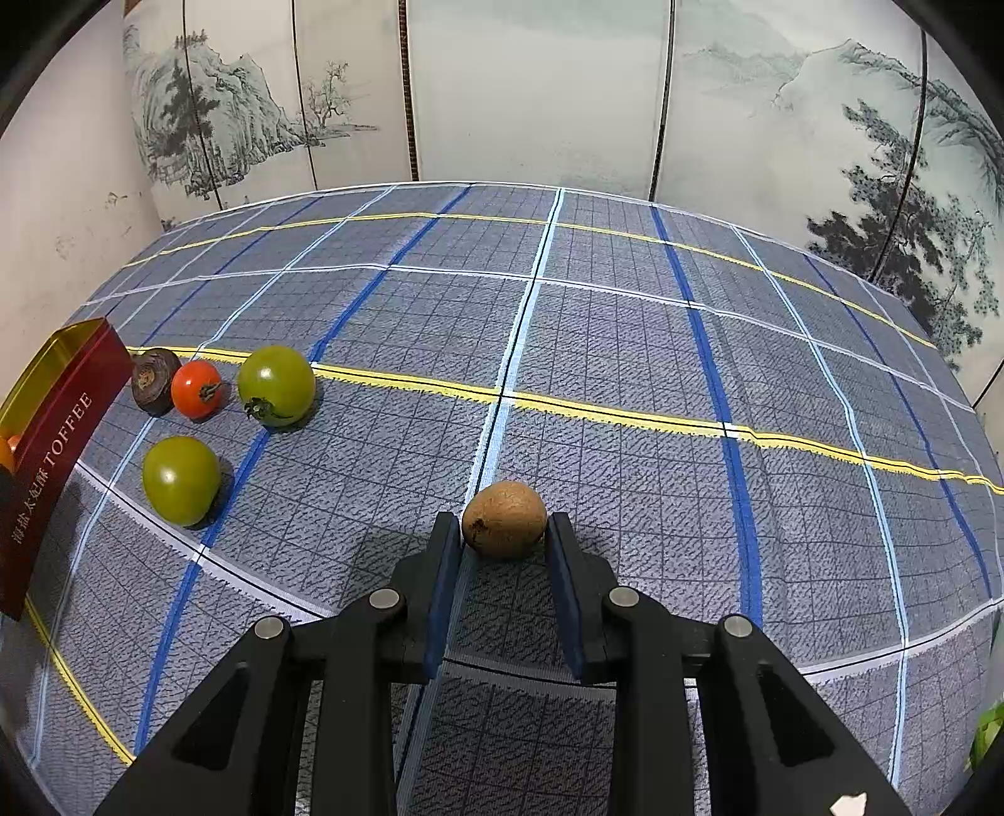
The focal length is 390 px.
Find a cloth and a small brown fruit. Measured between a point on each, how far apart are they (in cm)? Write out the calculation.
Cloth: pixel (627, 352), depth ≈ 18.8 cm
Small brown fruit: pixel (504, 518), depth ≈ 10.9 cm
Gap across the image ≈ 9.1 cm
Depth gap = 18.8 − 10.9 = 7.9 cm
Distance = √(gap across the image² + depth gap²) = √(9.1² + 7.9²) = 12.1 cm
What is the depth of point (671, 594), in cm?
11.1
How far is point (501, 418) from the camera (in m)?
0.160
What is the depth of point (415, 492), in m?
0.138
